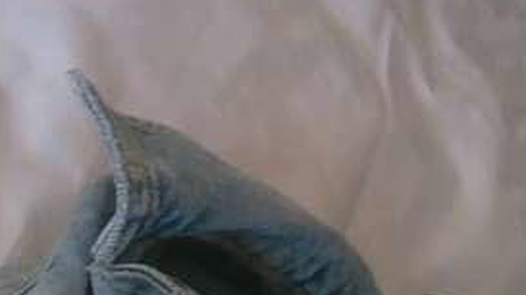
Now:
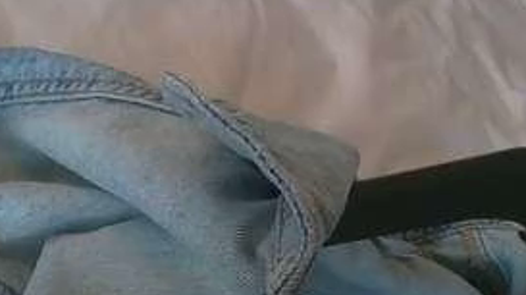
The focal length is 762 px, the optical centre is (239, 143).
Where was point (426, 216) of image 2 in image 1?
moved
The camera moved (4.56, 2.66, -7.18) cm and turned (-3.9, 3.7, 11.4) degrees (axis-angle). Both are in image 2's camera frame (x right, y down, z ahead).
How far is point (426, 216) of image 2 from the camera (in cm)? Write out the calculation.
Match in image 1: it moved, so can't triangulate
Depth by eye ≈ 33.8 cm
